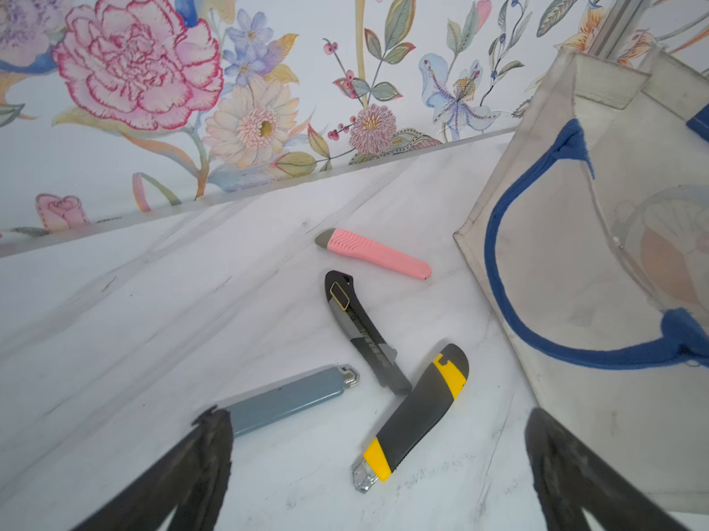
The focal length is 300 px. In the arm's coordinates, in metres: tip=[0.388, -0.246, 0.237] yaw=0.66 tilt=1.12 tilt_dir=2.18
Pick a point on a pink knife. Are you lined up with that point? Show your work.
Pink knife: pixel (338, 240)
Where the gripper would land if lowered vertically: (355, 474)
Gap right in the picture ≈ -0.035 m
Gap up in the picture ≈ 0.241 m
Picture right, in the arm's axes = (cos(yaw), sin(yaw)) = (cos(0.66), sin(0.66)) = (0.790, 0.613)
Picture up, in the arm's axes = (-sin(yaw), cos(yaw)) = (-0.613, 0.790)
Move = gap right × picture right + gap up × picture up = -0.035 × (0.790, 0.613) + 0.241 × (-0.613, 0.790) = (-0.175, 0.169) m
Target = tip + move = (0.388, -0.246) + (-0.175, 0.169) = (0.213, -0.077) m
Length of the move = √((-0.175)² + 0.169²) = 0.243 m
Lined up (within 0.02 m)? 0.243 ≥ 0.02, so no
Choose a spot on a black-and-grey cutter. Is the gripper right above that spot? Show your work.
Black-and-grey cutter: pixel (380, 355)
Where the gripper would land if lowered vertically: (355, 474)
Gap right in the picture ≈ 0.022 m
Gap up in the picture ≈ 0.100 m
Picture right, in the arm's axes = (cos(yaw), sin(yaw)) = (cos(0.66), sin(0.66)) = (0.790, 0.613)
Picture up, in the arm's axes = (-sin(yaw), cos(yaw)) = (-0.613, 0.790)
Move = gap right × picture right + gap up × picture up = 0.022 × (0.790, 0.613) + 0.100 × (-0.613, 0.790) = (-0.044, 0.092) m
Target = tip + move = (0.388, -0.246) + (-0.044, 0.092) = (0.344, -0.154) m
Length of the move = √((-0.044)² + 0.092²) = 0.102 m
Lined up (within 0.02 m)? 0.102 ≥ 0.02, so no
